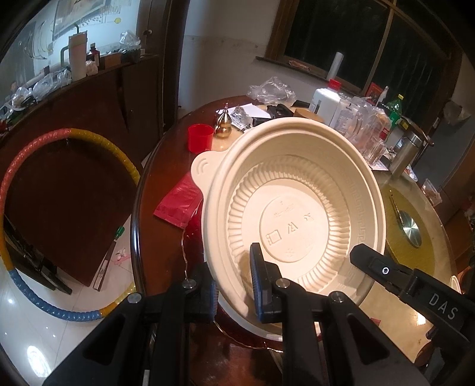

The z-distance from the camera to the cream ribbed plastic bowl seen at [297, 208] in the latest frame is 145 mm.
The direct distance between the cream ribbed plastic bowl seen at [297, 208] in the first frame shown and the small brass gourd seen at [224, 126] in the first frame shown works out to 310 mm.
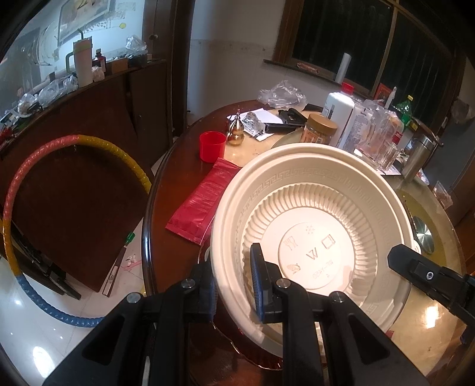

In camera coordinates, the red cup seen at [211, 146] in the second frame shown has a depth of 325 mm.
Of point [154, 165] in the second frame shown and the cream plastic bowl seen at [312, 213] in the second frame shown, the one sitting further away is point [154, 165] in the second frame shown.
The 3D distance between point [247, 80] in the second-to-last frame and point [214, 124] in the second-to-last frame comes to 1227 mm.
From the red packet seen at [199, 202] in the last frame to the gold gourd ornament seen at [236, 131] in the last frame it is 199 mm.
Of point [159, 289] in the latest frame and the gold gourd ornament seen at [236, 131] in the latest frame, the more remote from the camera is the gold gourd ornament seen at [236, 131] in the latest frame.
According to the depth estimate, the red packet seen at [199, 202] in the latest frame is 262 mm from the camera.
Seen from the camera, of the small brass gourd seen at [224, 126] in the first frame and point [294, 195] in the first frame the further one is the small brass gourd seen at [224, 126] in the first frame.
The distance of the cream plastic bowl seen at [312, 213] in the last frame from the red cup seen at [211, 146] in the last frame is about 239 mm.
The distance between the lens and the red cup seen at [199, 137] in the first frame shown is 331 mm.
